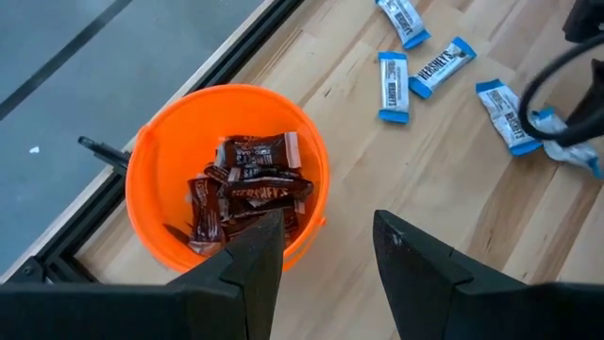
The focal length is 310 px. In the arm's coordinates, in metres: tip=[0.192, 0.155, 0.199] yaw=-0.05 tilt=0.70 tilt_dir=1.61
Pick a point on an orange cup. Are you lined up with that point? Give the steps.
Orange cup: at (227, 193)
Spot straight below the gripper: (330, 263)
Error right in the picture ≈ -0.080 m
Error up in the picture ≈ 0.049 m
Picture right, in the arm's axes = (cos(yaw), sin(yaw)) = (cos(-0.05), sin(-0.05)) = (0.999, -0.050)
Picture up, in the arm's axes = (-sin(yaw), cos(yaw)) = (0.050, 0.999)
Move = error right · picture right + error up · picture up = -0.080 · (0.999, -0.050) + 0.049 · (0.050, 0.999) = (-0.077, 0.053) m
New position = tip + move = (0.192, 0.155) + (-0.077, 0.053) = (0.115, 0.208) m
Distance to move = √((-0.077)² + 0.053²) = 0.093 m
Lined up (within 0.02 m)? 0.093 ≥ 0.02, so no
